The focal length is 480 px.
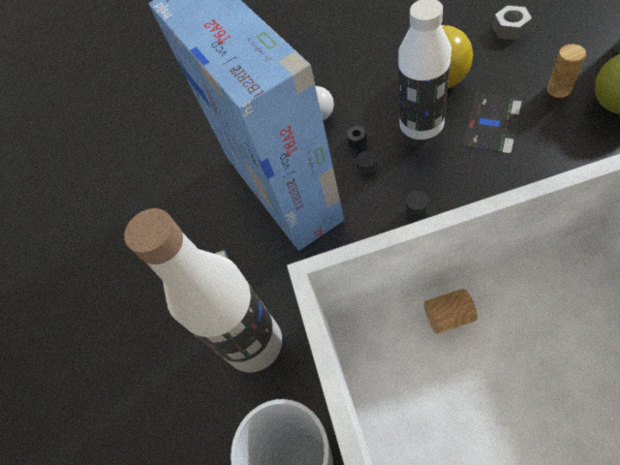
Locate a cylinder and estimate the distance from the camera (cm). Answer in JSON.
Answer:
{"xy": [450, 311], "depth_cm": 43.3}

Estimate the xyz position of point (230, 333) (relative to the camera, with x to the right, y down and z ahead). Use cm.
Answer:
(-6.2, 7.9, 37.7)

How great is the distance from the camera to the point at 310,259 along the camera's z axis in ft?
1.27

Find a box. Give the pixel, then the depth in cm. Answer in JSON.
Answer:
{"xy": [258, 109], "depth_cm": 35.0}

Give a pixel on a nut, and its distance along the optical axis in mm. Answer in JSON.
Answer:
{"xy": [511, 22], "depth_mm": 614}

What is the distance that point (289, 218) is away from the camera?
47.2 centimetres

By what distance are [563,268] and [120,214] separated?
0.50 meters

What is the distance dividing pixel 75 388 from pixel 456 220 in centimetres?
41.0

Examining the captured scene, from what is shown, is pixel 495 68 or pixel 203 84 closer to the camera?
pixel 203 84

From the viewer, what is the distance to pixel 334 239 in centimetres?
52.8

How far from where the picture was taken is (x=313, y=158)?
427 millimetres

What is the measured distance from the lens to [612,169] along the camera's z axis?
37.9 cm

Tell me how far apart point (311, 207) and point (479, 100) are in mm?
267

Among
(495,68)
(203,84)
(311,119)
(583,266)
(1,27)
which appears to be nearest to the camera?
(311,119)

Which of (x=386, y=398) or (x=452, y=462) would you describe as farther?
(x=386, y=398)

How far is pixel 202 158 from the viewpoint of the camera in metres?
0.62

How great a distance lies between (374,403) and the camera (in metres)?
0.44

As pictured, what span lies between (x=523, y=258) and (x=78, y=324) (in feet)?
1.55

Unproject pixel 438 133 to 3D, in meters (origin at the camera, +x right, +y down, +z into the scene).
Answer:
(0.152, -0.118, 0.574)

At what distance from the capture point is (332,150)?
0.59 meters

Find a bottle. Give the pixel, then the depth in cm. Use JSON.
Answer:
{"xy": [206, 293], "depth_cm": 33.6}
